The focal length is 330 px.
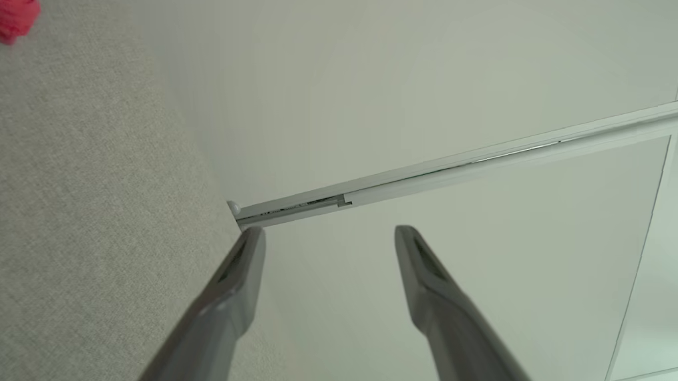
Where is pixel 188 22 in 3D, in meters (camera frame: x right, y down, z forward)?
(-0.278, -0.311, 0.614)

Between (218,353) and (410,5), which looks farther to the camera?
(410,5)

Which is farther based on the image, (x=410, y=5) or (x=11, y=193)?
(x=410, y=5)

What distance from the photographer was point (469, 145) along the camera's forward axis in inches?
29.51

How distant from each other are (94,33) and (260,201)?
55.5 cm

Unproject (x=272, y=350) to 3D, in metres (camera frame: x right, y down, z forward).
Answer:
(-0.087, 0.210, 0.414)

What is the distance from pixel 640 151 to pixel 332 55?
2.526ft

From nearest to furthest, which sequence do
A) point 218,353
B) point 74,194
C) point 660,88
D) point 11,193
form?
point 218,353
point 11,193
point 74,194
point 660,88

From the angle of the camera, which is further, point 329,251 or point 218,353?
point 329,251

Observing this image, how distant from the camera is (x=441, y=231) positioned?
845mm

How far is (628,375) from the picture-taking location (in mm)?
1182

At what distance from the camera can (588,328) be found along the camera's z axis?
1.049 metres

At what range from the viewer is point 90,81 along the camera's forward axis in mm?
227

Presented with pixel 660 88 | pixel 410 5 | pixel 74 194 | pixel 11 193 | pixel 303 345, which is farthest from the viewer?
pixel 303 345

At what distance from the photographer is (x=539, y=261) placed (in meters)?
0.908

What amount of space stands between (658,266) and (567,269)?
0.307 m

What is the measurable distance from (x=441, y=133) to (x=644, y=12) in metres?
0.453

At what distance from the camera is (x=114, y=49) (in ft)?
0.880

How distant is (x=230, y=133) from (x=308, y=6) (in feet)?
0.961

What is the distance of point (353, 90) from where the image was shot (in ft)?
2.243

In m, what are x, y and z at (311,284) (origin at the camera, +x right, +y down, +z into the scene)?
(-0.076, 0.263, 0.897)

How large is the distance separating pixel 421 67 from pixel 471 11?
131 millimetres

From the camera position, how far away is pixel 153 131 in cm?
29.0
